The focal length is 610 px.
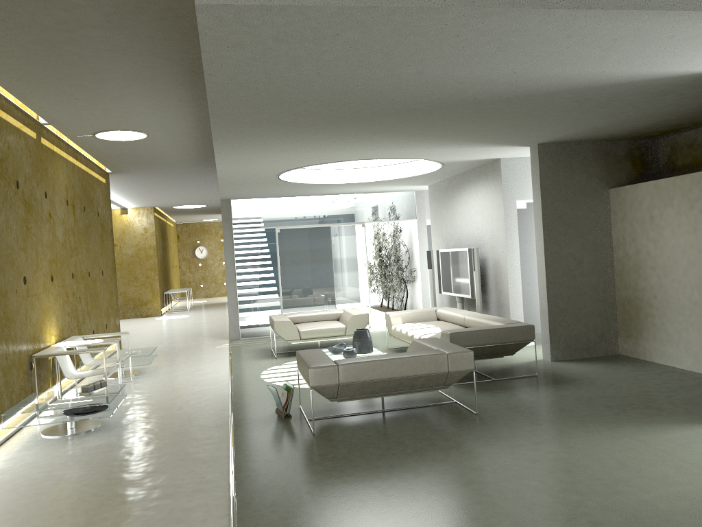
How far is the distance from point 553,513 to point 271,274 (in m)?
8.99

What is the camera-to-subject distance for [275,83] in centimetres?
417

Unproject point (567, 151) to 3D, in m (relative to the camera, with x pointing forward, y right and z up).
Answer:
(7.58, 2.70, 1.40)

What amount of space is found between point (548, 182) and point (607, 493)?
15.4 feet

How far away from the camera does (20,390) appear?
6.01 metres

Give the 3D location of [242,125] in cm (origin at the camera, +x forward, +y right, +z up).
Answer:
(542, -97, 122)

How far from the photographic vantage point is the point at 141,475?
4398mm

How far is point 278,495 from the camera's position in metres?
3.87

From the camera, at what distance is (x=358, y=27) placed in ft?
10.6

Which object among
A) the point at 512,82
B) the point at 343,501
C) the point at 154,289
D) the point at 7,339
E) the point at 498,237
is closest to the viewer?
the point at 343,501

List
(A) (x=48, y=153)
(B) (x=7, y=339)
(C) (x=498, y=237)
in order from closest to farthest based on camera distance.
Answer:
(B) (x=7, y=339), (A) (x=48, y=153), (C) (x=498, y=237)

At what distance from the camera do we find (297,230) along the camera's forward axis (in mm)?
11913

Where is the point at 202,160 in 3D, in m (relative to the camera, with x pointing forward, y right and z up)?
(10.68, -2.61, 1.80)

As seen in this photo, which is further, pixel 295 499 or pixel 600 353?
pixel 600 353

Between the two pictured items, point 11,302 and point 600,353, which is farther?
point 600,353

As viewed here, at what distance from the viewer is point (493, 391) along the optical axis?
6.22 m

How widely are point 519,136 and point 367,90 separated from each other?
2.98 meters

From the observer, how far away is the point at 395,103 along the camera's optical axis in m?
4.96

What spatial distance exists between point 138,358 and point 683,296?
7163 millimetres

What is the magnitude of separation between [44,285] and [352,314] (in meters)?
4.32

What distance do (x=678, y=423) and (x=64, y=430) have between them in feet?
17.7

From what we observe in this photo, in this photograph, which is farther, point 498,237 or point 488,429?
point 498,237

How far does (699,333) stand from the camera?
20.9ft
